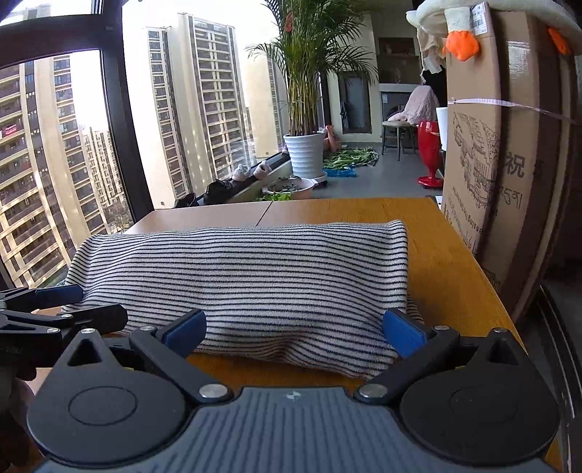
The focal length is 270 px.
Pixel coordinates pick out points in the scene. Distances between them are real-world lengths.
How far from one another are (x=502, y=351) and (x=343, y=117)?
13.302ft

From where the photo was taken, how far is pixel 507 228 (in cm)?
42.6

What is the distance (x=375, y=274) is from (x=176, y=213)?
0.421m

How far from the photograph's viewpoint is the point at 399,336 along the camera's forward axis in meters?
0.109

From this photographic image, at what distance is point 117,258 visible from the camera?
208mm

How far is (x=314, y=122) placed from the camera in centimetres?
197.2

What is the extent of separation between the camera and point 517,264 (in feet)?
1.460

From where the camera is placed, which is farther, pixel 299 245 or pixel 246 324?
pixel 299 245

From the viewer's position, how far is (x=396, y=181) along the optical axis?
213.5cm

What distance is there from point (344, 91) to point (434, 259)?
3.926m

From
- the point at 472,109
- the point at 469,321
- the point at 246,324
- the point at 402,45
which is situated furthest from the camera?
the point at 402,45

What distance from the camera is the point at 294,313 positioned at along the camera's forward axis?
0.153 meters

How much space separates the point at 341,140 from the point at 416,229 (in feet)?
12.187

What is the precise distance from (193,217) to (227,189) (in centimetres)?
112.7

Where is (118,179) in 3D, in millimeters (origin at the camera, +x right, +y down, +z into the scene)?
(-724, -280, 924)

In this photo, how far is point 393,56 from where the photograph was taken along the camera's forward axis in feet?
10.255

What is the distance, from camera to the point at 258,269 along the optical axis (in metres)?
0.175

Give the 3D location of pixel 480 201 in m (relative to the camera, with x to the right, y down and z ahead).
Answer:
(0.378, -0.093, 0.449)

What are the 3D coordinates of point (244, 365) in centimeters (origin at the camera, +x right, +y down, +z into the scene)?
(-3.5, 8.3, 17.6)

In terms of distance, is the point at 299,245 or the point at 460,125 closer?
the point at 299,245

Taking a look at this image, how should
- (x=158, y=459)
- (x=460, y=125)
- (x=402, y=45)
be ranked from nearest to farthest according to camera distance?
1. (x=158, y=459)
2. (x=460, y=125)
3. (x=402, y=45)

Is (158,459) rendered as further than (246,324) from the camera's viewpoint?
No

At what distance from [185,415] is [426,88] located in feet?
11.266
